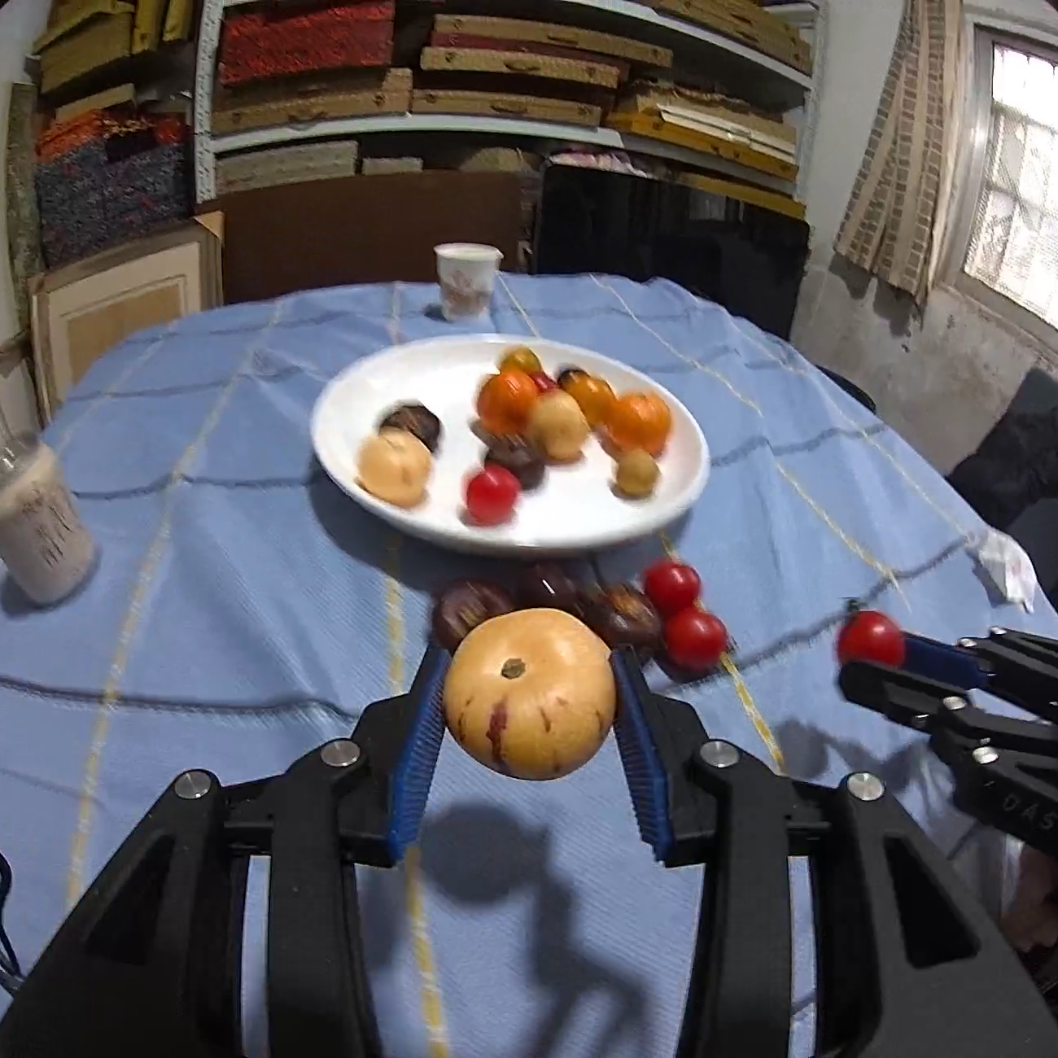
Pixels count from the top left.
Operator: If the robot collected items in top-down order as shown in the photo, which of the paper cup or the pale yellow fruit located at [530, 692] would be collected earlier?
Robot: the paper cup
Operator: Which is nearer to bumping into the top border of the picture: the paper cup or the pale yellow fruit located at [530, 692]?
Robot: the paper cup
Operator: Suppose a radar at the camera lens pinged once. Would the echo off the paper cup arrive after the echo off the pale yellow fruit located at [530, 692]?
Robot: yes
